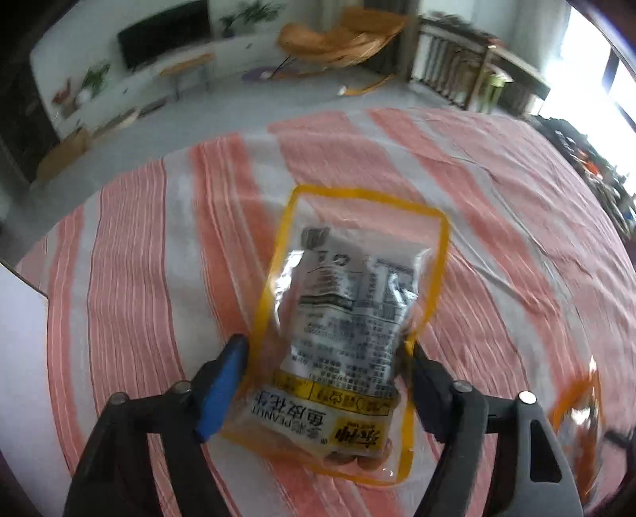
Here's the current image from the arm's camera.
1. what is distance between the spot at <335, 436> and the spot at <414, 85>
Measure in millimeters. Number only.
2633
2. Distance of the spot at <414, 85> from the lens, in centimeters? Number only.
172.2
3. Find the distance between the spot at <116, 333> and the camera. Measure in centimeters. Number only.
11.9
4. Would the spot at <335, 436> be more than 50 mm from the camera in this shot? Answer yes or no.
Yes
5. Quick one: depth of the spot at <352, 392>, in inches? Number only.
3.5
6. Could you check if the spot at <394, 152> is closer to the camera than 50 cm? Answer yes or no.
Yes
